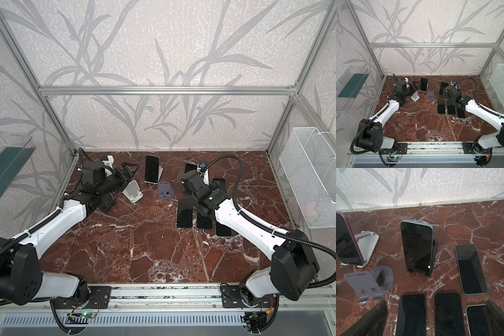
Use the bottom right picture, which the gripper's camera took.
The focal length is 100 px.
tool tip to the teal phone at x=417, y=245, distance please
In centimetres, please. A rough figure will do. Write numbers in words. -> fifteen centimetres
